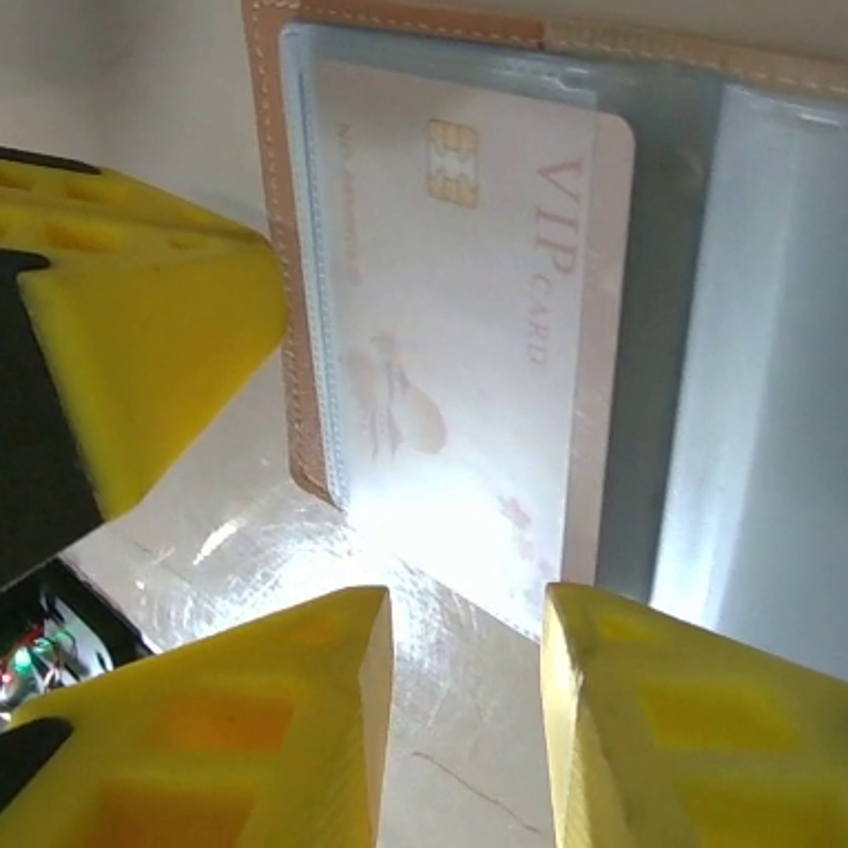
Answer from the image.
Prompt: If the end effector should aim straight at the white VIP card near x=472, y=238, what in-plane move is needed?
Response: Right 0.1 centimeters; up 2.5 centimeters

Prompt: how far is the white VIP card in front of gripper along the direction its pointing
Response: 5.0 centimeters

